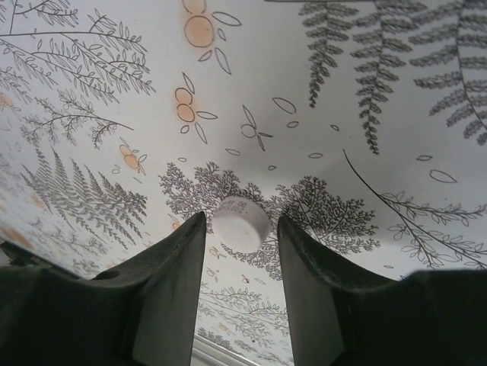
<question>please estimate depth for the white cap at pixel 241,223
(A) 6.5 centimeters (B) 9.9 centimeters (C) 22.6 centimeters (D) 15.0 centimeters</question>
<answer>D</answer>
